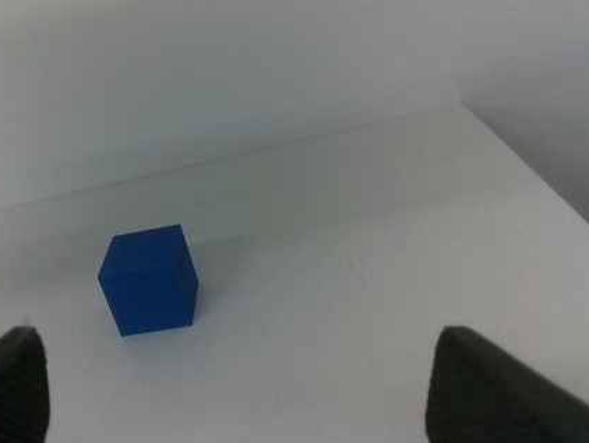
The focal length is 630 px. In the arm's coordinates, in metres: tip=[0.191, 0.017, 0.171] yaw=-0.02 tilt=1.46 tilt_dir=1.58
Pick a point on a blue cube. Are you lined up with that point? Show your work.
Blue cube: pixel (147, 280)
Spot straight below the gripper: below the picture
Offset right in the picture ≈ -0.075 m
Offset up in the picture ≈ 0.243 m
Picture right, in the arm's axes = (cos(yaw), sin(yaw)) = (cos(-0.02), sin(-0.02)) = (1.000, -0.020)
Picture up, in the arm's axes = (-sin(yaw), cos(yaw)) = (0.020, 1.000)
Move = offset right × picture right + offset up × picture up = -0.075 × (1.000, -0.020) + 0.243 × (0.020, 1.000) = (-0.070, 0.244) m
Target = tip + move = (0.191, 0.017) + (-0.070, 0.244) = (0.121, 0.261) m
Length of the move = √((-0.070)² + 0.244²) = 0.254 m
Lined up (within 0.02 m)? 0.254 ≥ 0.02, so no
